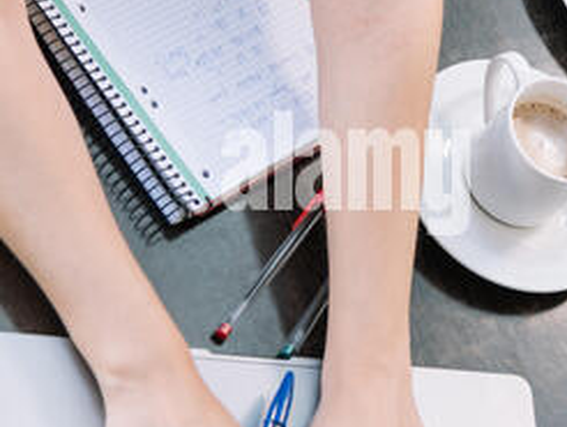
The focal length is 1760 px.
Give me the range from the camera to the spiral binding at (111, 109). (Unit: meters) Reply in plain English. The z-distance from the camera to the spiral binding at (111, 109) is 1.037 meters.
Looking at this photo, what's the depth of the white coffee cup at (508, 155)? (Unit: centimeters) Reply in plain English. In camera coordinates, the white coffee cup at (508, 155) has a depth of 104.8 centimeters.
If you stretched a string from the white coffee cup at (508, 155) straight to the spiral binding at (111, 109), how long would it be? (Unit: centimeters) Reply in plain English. The real-world distance between the white coffee cup at (508, 155) and the spiral binding at (111, 109) is approximately 23.6 centimeters.
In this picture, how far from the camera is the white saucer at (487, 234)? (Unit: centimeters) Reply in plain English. The z-distance from the camera to the white saucer at (487, 234) is 108.4 centimeters.
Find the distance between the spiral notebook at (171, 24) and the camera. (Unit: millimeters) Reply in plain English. From where the picture was taken, the spiral notebook at (171, 24) is about 1070 millimeters away.
